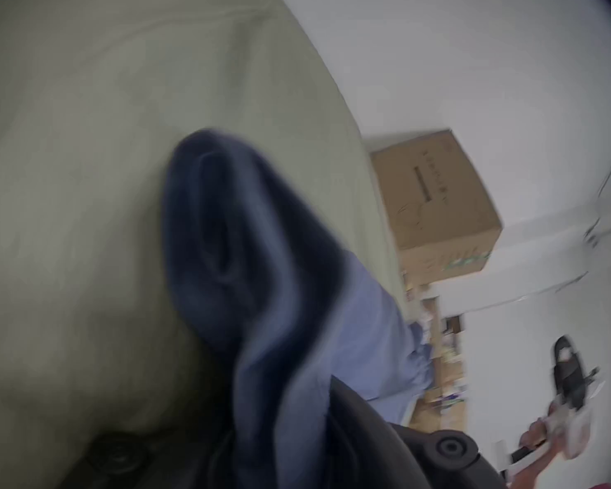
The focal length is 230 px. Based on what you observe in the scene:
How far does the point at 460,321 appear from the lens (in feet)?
8.348

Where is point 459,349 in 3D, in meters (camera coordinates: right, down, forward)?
(2.008, 1.280, 2.394)

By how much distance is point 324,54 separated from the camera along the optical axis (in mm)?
716

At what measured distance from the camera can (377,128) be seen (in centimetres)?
105.4

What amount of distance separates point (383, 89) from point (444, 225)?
2.070ft

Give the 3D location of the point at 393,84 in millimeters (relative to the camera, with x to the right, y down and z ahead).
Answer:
(396, -690, 827)

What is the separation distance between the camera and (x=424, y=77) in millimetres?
774

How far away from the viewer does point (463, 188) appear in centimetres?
89.0

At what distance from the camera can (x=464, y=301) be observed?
255.7 centimetres

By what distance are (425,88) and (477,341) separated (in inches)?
115.66

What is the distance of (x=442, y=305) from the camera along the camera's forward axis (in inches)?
105.39

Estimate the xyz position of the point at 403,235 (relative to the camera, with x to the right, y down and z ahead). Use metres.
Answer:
(0.413, -0.040, 0.942)

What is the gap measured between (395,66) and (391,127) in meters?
0.335

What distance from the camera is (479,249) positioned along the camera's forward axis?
902mm

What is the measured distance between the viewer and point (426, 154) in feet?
3.427

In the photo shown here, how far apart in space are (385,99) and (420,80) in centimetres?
19.2

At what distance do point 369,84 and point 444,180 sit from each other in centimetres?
53.5

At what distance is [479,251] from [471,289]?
2.180m
